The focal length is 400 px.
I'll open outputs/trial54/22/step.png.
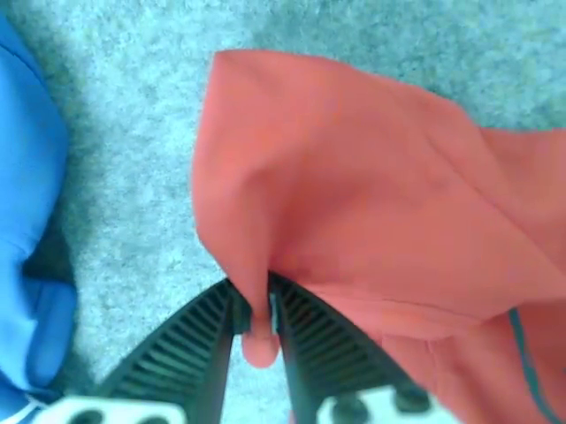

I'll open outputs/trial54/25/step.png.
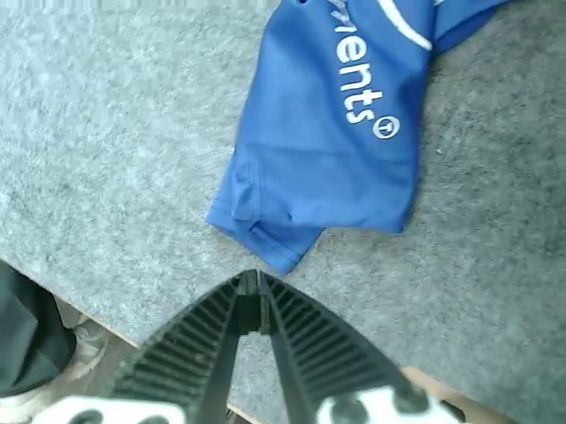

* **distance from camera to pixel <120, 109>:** 0.285 meters.
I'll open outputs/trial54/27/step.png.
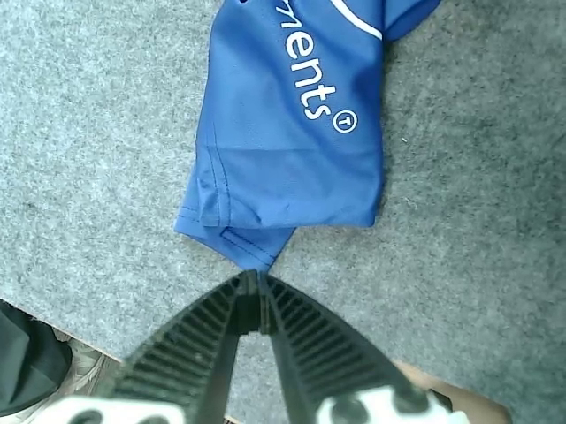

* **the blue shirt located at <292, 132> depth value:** 0.225 meters.
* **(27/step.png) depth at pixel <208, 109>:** 0.236 meters.
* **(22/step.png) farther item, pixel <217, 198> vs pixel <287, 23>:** Pixel <287, 23>.
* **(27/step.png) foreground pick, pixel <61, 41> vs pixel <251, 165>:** Pixel <251, 165>.
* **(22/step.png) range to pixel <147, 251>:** 0.166 meters.
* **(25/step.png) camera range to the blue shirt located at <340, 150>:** 0.233 meters.
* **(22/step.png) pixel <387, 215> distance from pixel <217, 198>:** 0.060 meters.
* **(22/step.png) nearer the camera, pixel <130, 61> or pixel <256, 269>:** Pixel <256, 269>.
